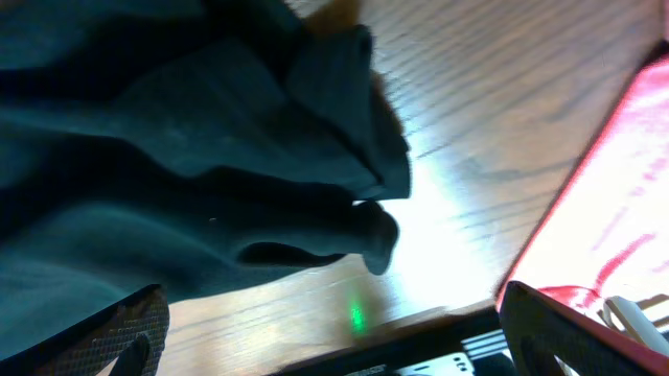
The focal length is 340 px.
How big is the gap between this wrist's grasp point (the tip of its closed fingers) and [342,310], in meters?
0.21

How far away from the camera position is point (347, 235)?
0.17 m

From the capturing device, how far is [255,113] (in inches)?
5.17

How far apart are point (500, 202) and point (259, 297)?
18.7 cm

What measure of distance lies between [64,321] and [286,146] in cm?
20.3

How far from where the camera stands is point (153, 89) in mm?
124

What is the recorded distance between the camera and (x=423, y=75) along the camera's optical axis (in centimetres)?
15.2

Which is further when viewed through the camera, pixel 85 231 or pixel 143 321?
pixel 85 231

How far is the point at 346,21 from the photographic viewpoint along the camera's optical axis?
13.3 centimetres

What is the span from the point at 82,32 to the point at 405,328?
0.33 m

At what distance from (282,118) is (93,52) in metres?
0.07

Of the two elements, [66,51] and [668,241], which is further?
[668,241]

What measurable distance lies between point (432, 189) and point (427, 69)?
0.08 meters

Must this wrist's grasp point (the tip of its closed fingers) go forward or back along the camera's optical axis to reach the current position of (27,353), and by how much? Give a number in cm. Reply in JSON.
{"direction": "back", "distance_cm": 3.3}

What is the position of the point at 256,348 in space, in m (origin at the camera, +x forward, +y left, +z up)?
(0.326, 0.072, -0.156)

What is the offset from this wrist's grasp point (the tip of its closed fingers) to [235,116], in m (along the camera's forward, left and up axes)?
(0.035, 0.036, 0.062)

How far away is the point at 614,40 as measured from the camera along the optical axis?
0.15 metres

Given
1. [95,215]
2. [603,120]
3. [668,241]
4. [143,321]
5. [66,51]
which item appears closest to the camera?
[143,321]

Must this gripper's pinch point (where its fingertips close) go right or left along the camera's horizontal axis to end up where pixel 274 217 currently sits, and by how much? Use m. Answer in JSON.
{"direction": "left", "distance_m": 0.027}

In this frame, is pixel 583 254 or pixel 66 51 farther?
pixel 583 254

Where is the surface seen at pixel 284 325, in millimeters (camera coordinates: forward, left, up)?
(298, 41, -122)

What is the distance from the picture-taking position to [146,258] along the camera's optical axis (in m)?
0.18

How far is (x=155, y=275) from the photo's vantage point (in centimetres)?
18.7

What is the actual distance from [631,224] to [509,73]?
17.6cm

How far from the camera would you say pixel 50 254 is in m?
0.17

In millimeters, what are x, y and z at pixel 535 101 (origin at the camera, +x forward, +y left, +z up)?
(167, -102, 42)

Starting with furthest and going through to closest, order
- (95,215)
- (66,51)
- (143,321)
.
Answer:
(95,215), (66,51), (143,321)
